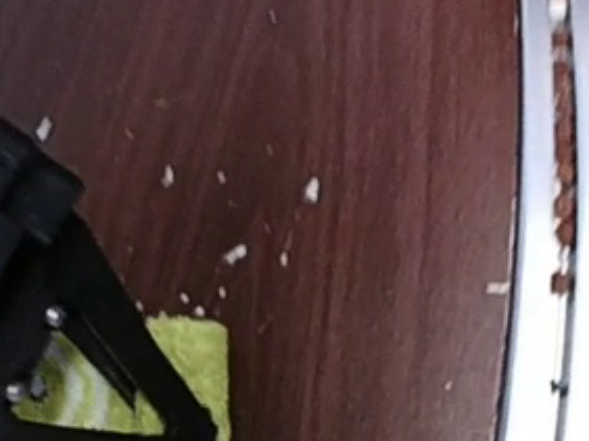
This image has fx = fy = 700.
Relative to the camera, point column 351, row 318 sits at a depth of 21.4cm.
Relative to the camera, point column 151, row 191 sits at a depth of 24.8cm.
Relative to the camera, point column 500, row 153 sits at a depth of 22.5cm.
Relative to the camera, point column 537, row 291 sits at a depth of 20.4cm.
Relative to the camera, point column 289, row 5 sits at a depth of 26.8cm.
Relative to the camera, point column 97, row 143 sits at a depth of 26.3cm.
